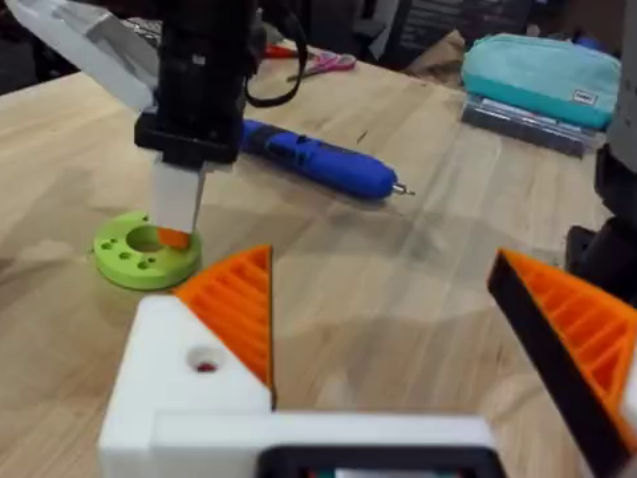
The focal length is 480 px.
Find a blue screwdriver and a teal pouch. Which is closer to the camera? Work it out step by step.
Blue screwdriver: at (349, 171), depth ≈ 52.4 cm
Teal pouch: at (544, 75), depth ≈ 73.7 cm
Depths: 52.4 < 73.7
Answer: blue screwdriver
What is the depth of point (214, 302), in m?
0.159
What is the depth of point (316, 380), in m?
0.342
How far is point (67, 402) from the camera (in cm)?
30.3
